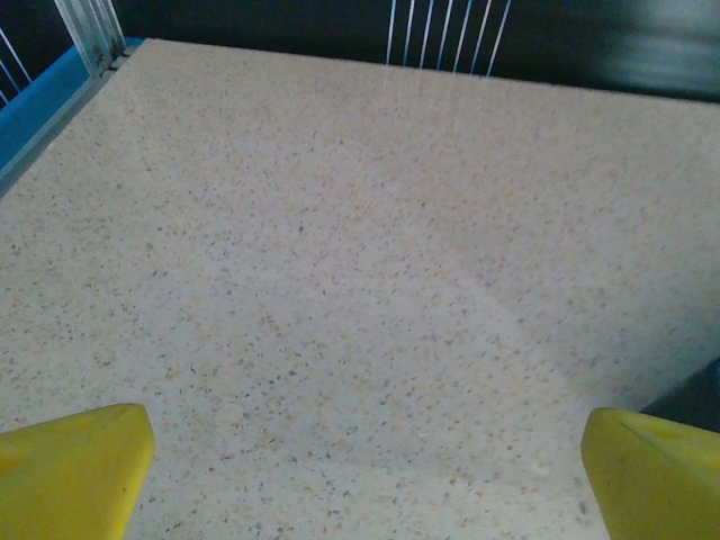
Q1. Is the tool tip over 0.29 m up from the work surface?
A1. no

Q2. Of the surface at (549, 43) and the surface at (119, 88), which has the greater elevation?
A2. the surface at (549, 43)

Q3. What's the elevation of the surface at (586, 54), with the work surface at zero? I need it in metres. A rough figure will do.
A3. about 0.03 m

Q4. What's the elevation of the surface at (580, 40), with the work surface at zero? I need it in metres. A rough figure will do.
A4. about 0.04 m

